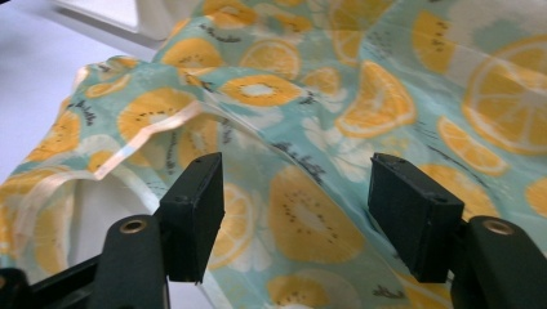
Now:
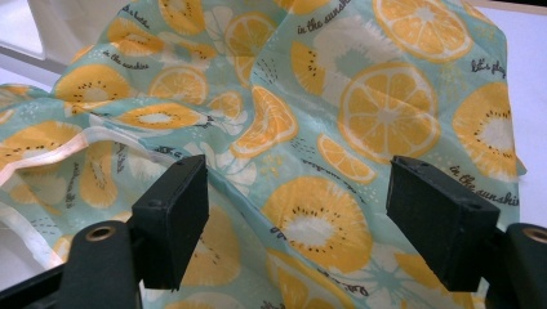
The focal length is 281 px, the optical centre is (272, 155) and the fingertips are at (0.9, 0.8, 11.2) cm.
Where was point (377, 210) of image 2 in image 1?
[514, 209]
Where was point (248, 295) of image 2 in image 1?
[361, 277]
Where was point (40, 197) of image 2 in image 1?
[151, 162]
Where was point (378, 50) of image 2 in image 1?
[539, 19]
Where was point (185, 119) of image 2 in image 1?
[286, 92]
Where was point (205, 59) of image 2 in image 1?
[299, 33]
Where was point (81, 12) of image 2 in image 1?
out of view
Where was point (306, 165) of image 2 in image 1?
[432, 152]
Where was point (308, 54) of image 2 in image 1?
[437, 26]
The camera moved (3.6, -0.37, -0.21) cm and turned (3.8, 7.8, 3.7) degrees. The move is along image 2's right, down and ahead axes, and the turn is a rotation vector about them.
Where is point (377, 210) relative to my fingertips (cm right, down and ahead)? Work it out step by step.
Same point in image 1: (514, 209)
Lens distortion: small
With the camera's turn undone = (514, 209) rotated by (-3.8, -7.8, -3.7) degrees = (460, 209)
Parallax in x = 460 - 377 = 83 px
Pixels from centre = 460 - 272 = 188 px
Depth = (focal length * move right - pixels from centre * move ahead) / parallax = (281 * 3.6 - 188 * (-0.21)) / 83 = (1011.6 - (-39.48)) / 83 = 1051.08 / 83 = 12.7 cm
Right of the camera = (x - centre x) * depth / focal length = (377 - 272) * 12.7 / 281 = 4.7 cm
Down from the camera = (y - centre y) * depth / focal length = (210 - 155) * 12.7 / 281 = 2.5 cm
From the fingertips = (right, down, depth) - fingertips = (4.7, 2.5, 12.7) - (0.9, 0.8, 11.2) = (3.8, 1.7, 1.5) cm
Would closing now pinch that exact spot? no
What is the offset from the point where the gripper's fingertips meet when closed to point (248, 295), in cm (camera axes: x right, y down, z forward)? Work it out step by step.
Same point in image 1: (361, 277)
Lens distortion: small
With the camera's turn undone = (361, 277) rotated by (-3.8, -7.8, -3.7) degrees = (331, 290)
Parallax in x = 331 - 248 = 83 px
Pixels from centre = 331 - 272 = 59 px
Depth = (focal length * move right - pixels from centre * move ahead) / parallax = (281 * 3.6 - 59 * (-0.21)) / 83 = (1011.6 - (-12.39)) / 83 = 1023.99 / 83 = 12.3 cm
Right of the camera = (x - centre x) * depth / focal length = (248 - 272) * 12.3 / 281 = -1.1 cm
Down from the camera = (y - centre y) * depth / focal length = (295 - 155) * 12.3 / 281 = 6.1 cm
From the fingertips = (right, down, depth) - fingertips = (-1.1, 6.1, 12.3) - (0.9, 0.8, 11.2) = (-2.0, 5.3, 1.1) cm
Would closing now pinch that exact spot? no
